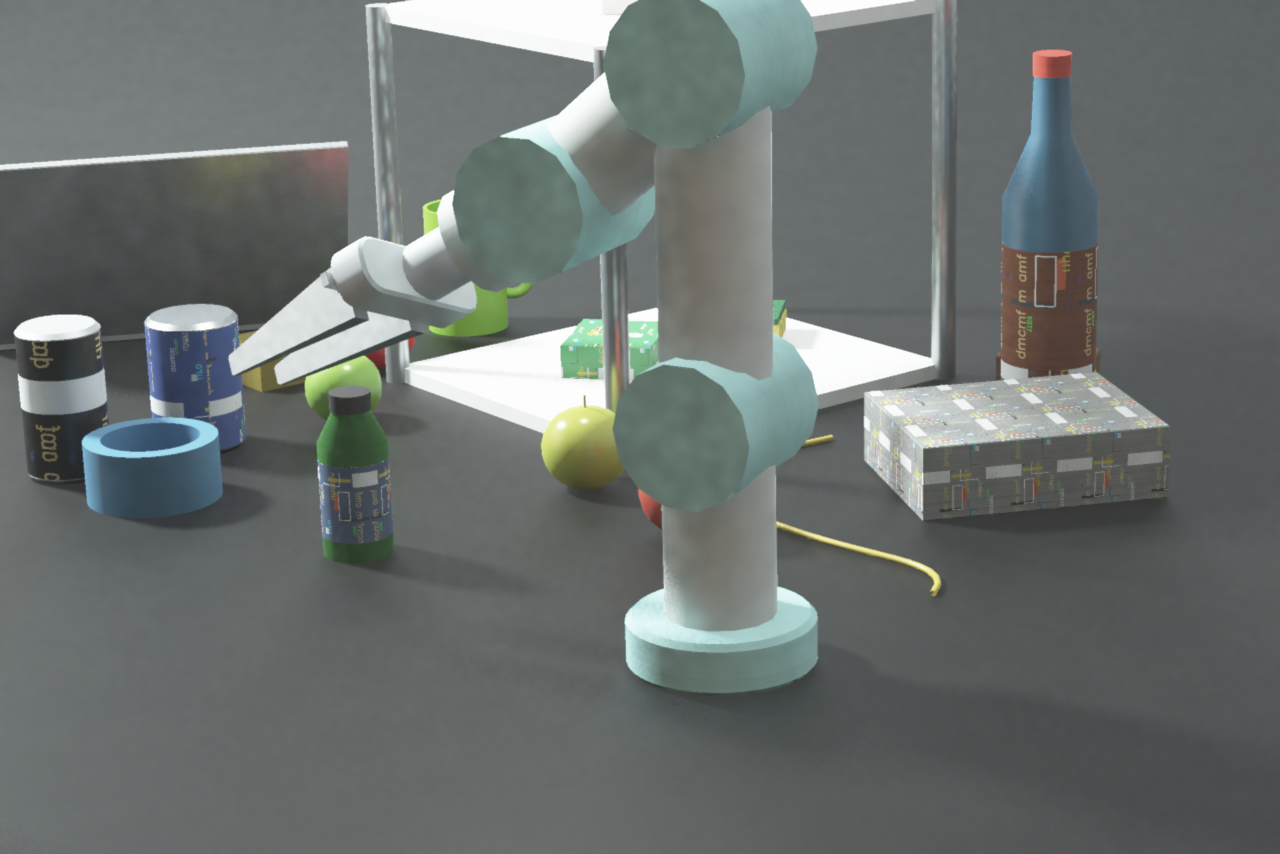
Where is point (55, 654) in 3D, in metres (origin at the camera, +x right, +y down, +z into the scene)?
(-0.385, 0.150, 1.888)

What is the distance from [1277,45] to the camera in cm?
402.4

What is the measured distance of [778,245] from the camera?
294.6 cm

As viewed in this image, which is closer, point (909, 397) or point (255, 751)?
point (255, 751)

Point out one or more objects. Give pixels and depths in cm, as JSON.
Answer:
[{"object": "can", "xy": [196, 368], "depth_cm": 227.3}, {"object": "bottle", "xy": [1049, 240], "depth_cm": 224.4}]

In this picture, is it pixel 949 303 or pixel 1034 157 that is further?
pixel 949 303

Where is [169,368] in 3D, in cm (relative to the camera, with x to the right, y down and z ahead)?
(-37.4, -4.7, 227.6)

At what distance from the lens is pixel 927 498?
2.09 meters

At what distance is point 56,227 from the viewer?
2543 millimetres

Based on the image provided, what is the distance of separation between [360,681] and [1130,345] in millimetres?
970

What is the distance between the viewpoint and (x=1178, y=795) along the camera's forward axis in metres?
1.62

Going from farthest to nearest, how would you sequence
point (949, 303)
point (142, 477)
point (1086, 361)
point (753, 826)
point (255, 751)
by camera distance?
point (949, 303)
point (1086, 361)
point (142, 477)
point (255, 751)
point (753, 826)

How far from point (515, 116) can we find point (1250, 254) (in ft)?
3.76

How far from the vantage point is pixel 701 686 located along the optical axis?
5.844 ft

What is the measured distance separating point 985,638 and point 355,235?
4.378ft

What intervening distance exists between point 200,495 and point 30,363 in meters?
0.18

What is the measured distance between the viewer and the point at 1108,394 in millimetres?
2197

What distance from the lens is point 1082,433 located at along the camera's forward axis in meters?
2.10
